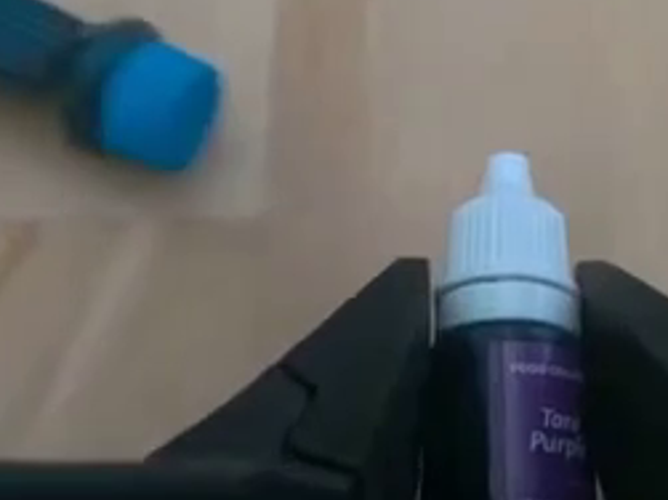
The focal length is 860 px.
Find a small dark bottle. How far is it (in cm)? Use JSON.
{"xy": [509, 480], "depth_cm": 8.4}
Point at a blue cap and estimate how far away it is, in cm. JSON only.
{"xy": [161, 94], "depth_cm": 11.7}
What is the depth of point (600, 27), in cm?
14.1
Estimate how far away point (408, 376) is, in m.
0.079
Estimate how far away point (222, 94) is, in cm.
13.3
